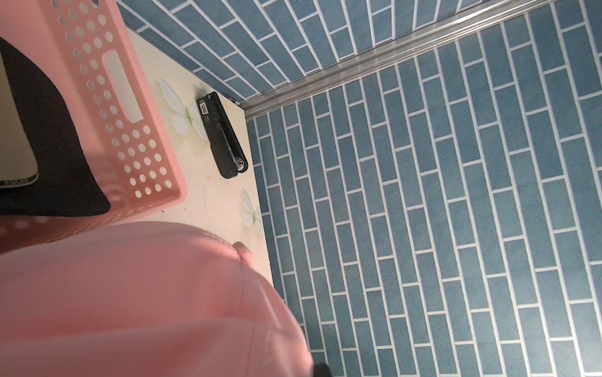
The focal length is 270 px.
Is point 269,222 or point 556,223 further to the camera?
point 269,222

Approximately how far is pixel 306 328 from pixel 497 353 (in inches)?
16.35

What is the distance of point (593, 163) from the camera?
48.2 cm

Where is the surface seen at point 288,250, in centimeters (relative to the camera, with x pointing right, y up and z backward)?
(-3.0, -15.4, -68.8)

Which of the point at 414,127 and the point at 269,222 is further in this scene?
the point at 269,222

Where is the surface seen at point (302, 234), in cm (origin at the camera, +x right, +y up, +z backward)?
(0.4, -11.3, -67.9)

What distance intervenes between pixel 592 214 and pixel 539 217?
80mm

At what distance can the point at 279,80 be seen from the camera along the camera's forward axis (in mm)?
684

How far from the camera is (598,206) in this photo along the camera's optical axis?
0.474m

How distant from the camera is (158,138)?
1.013 feet

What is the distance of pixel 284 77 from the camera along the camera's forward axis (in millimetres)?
673

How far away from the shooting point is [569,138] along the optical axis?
49.8 cm

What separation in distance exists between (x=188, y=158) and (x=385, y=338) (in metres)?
0.545

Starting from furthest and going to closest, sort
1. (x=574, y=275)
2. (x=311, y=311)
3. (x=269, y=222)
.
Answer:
(x=269, y=222) → (x=311, y=311) → (x=574, y=275)

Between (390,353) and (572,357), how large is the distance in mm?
335

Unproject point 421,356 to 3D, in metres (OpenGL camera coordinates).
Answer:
(0.266, -0.347, -0.555)

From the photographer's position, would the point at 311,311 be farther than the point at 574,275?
Yes

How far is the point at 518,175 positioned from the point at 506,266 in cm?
17.0

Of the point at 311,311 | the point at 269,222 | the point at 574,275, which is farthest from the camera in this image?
the point at 269,222

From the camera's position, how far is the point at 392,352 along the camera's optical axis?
1.892 ft

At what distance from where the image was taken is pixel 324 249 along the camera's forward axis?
0.655 meters

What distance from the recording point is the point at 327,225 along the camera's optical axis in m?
0.657

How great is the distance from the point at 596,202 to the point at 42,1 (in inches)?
33.33
